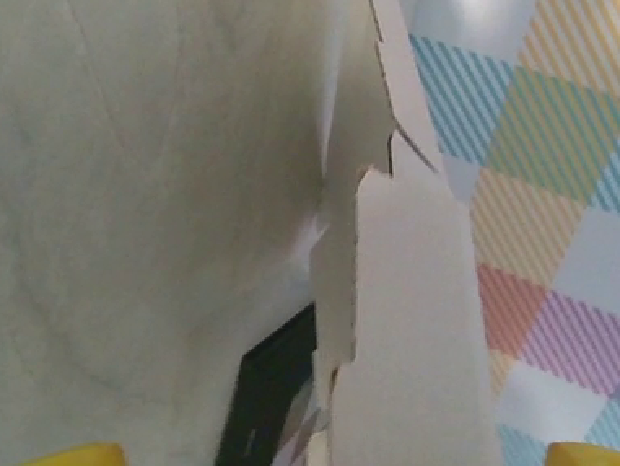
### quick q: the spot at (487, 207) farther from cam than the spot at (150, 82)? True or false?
true

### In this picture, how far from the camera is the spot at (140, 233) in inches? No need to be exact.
10

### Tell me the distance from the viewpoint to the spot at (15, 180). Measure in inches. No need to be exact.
7

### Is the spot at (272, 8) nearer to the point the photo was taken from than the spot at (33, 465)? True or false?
false

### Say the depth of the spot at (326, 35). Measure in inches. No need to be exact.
13

